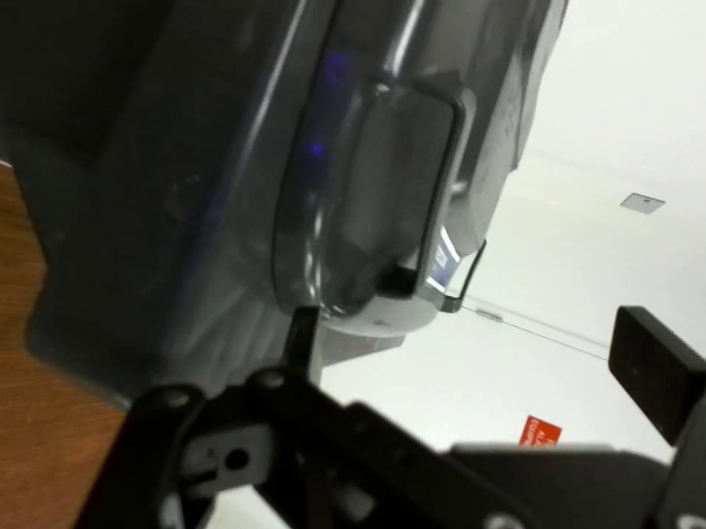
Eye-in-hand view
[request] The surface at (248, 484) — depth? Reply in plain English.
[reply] The camera sees the surface at (248, 484) at a depth of 11.8 centimetres.
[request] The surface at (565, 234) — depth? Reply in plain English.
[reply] The camera sees the surface at (565, 234) at a depth of 227.7 centimetres.
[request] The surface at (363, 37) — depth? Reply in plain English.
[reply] The camera sees the surface at (363, 37) at a depth of 19.0 centimetres.
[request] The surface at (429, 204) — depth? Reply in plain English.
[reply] The camera sees the surface at (429, 204) at a depth of 22.1 centimetres.
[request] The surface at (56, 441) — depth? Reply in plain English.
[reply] The camera sees the surface at (56, 441) at a depth of 129.0 centimetres.
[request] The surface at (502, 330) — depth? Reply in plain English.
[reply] The camera sees the surface at (502, 330) at a depth of 233.6 centimetres.
